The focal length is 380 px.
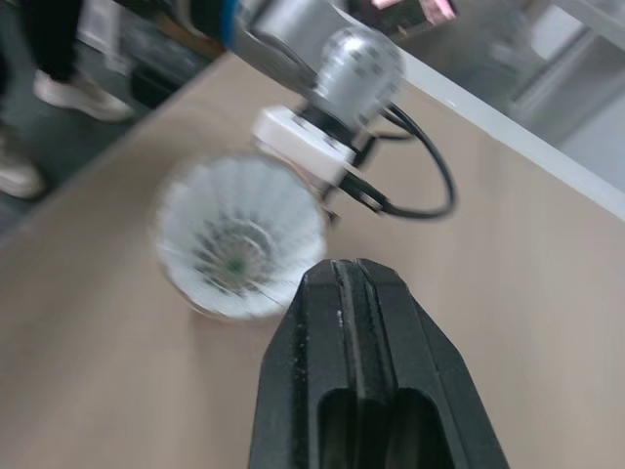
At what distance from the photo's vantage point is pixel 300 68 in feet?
0.83

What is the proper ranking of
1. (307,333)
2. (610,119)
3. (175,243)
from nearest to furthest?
1. (307,333)
2. (175,243)
3. (610,119)

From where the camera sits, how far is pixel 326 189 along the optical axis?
20.8 cm

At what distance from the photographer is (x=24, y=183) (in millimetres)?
970

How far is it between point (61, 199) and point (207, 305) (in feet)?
0.56

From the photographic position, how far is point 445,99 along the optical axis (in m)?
0.62

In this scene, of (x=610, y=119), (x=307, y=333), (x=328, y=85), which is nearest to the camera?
(x=307, y=333)

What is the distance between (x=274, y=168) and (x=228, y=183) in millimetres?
22

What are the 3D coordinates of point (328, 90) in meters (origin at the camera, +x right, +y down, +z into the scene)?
(0.010, -0.091, 0.242)

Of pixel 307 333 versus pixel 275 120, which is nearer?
pixel 307 333

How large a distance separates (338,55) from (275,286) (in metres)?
0.15

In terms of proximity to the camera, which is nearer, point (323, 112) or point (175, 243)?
point (175, 243)

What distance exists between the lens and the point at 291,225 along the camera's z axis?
0.18 metres

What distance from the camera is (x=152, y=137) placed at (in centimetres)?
32.8

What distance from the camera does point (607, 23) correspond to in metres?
0.91

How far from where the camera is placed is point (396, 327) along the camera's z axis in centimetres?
6.7

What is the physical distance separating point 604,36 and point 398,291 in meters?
1.24

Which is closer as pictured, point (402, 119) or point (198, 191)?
point (198, 191)

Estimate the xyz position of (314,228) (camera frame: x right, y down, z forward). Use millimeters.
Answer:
(1, -3, 180)

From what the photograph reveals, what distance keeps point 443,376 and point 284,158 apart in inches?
6.07

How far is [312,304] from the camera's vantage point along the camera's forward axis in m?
0.07

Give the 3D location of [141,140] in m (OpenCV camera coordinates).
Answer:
(-0.144, -0.080, 0.321)

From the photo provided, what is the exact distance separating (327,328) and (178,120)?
0.33m
